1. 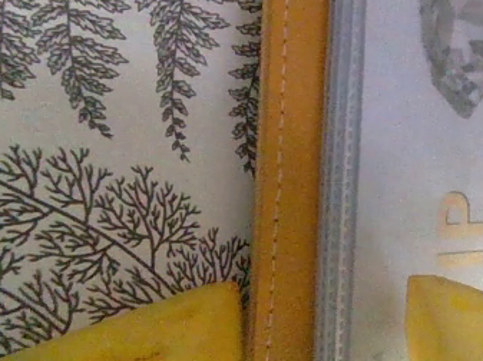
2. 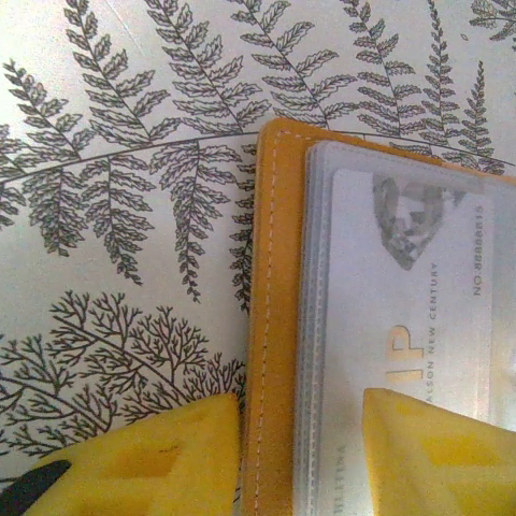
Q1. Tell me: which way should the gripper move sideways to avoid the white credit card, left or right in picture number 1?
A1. left

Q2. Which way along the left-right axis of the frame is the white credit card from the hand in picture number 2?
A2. right

